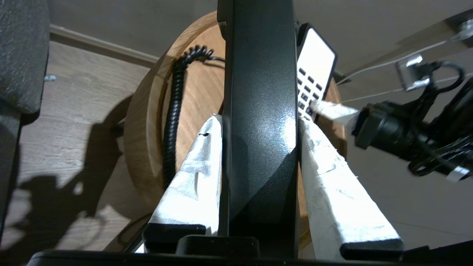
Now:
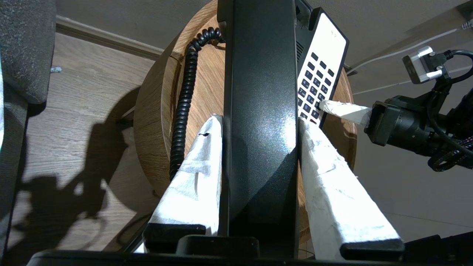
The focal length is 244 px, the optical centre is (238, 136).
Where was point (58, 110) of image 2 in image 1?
[52, 118]
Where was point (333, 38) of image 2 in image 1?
[321, 53]
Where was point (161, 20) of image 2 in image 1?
[155, 30]
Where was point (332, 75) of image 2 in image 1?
[320, 89]
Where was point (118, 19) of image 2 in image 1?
[112, 28]
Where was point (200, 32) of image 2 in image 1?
[187, 50]
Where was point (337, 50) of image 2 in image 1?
[325, 65]
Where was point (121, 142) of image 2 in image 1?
[115, 149]
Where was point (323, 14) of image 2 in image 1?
[311, 30]
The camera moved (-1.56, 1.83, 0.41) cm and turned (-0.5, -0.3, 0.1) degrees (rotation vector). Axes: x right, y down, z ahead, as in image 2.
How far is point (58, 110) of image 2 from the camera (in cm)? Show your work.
In image 1: (52, 118)
Lens distortion: small
With the camera's turn undone = (52, 118) rotated by (0.5, 0.3, -0.1) degrees = (54, 116)
Disparity in y = 116 − 110 = 6 px, too small to triangulate
Depth by eye ≈ 67.6 cm
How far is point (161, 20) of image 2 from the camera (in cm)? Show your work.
In image 1: (155, 30)
Lens distortion: small
With the camera's turn undone = (155, 30) rotated by (0.5, 0.3, -0.1) degrees = (156, 28)
Disparity in y = 28 − 20 = 8 px, too small to triangulate
Depth by eye ≈ 62.3 cm
